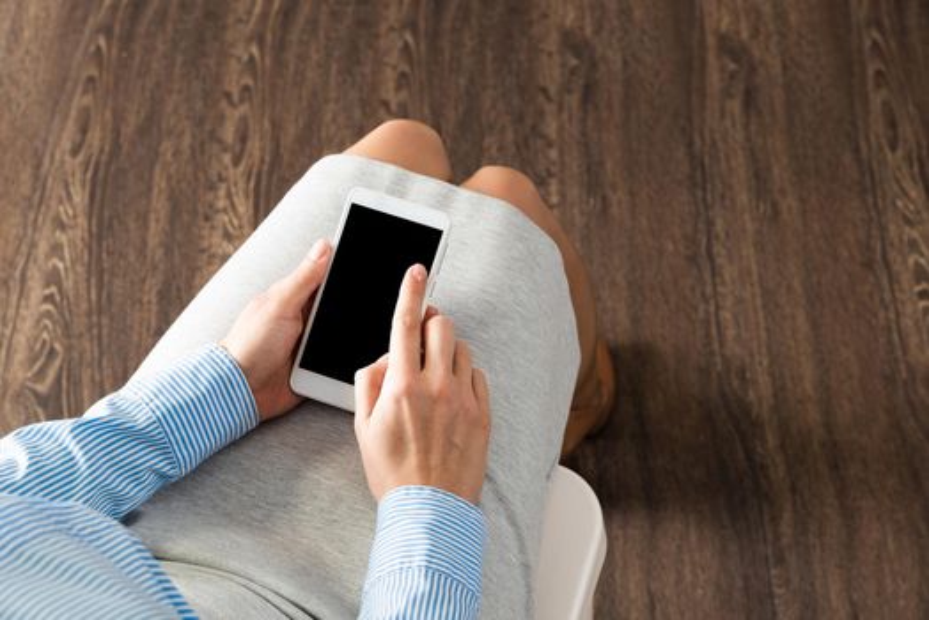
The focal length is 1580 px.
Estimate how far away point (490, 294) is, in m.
0.984
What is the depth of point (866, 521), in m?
1.237
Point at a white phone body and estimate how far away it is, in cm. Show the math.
Pixel: (382, 206)
Endpoints: (309, 397), (406, 201)
Size in pixels = sqrt((406 - 309)^2 + (397 - 201)^2) = 219 px
Real size: about 13.2 cm
Distance = focal length * real size / size in pixels = 1580 * 13.2 / 219 = 95.2 cm
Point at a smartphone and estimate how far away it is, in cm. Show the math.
Pixel: (364, 291)
Endpoints: (312, 397), (406, 201)
Size in pixels = sqrt((406 - 312)^2 + (397 - 201)^2) = 217 px
Real size: about 13.2 cm
Distance = focal length * real size / size in pixels = 1580 * 13.2 / 217 = 96.1 cm
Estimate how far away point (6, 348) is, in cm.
135.5
